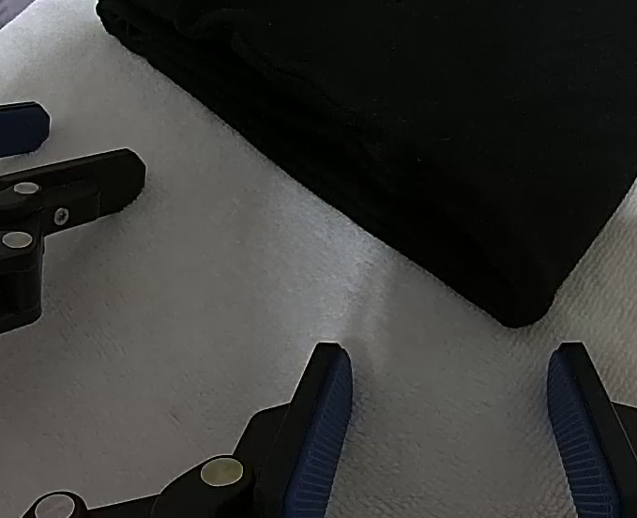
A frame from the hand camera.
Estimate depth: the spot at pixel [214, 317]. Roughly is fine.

About 14 centimetres.

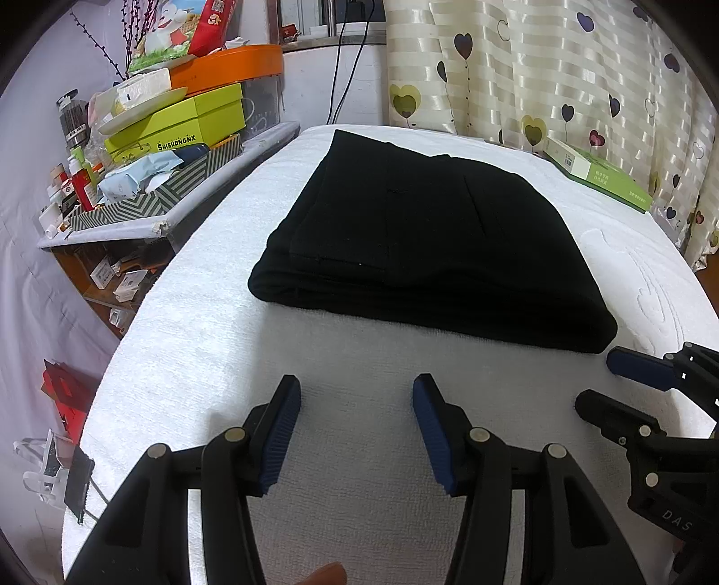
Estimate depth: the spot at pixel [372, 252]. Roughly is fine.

About 13 centimetres.

